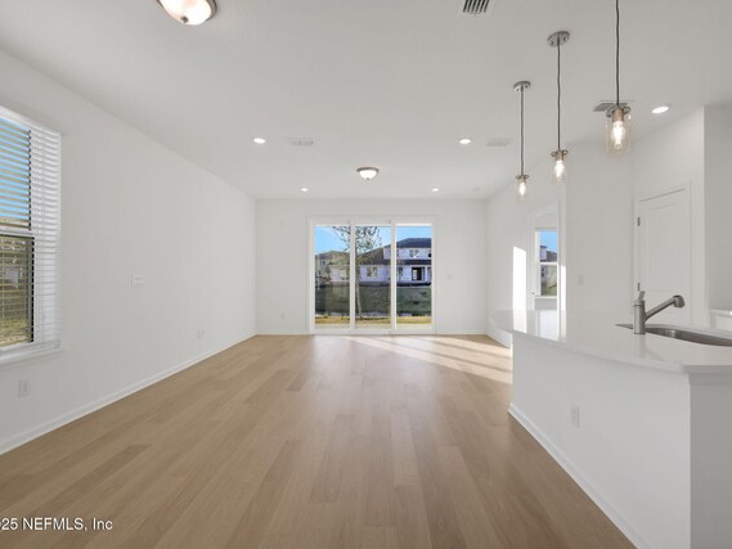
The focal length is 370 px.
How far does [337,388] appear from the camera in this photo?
3959mm

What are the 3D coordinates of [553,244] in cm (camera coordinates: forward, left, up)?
(528, -272, 43)

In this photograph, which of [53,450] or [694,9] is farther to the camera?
[53,450]

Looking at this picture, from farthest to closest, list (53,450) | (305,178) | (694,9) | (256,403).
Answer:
(305,178) > (256,403) > (53,450) > (694,9)

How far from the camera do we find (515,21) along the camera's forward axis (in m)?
2.18

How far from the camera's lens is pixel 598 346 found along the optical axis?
5.29ft

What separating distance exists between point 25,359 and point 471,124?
4.16 meters

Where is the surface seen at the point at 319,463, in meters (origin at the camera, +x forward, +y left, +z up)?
(2.42, 0.29, -1.22)

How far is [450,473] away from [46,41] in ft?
12.3

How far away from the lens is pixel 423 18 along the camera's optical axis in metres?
2.18

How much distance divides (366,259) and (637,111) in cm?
500

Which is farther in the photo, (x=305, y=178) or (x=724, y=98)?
(x=305, y=178)

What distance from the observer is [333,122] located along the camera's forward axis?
145 inches

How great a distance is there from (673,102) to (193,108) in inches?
170

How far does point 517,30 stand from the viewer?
2.25m

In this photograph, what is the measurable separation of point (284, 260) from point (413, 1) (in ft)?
19.5

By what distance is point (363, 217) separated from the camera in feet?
24.5

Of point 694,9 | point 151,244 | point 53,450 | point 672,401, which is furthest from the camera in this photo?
point 151,244

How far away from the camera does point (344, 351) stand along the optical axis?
5841mm

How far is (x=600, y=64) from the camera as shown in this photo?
2.62 meters

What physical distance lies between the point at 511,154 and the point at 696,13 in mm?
2535

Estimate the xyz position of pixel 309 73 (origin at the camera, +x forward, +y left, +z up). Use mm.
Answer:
(2813, 416, 1499)

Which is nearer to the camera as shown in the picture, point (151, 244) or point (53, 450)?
point (53, 450)
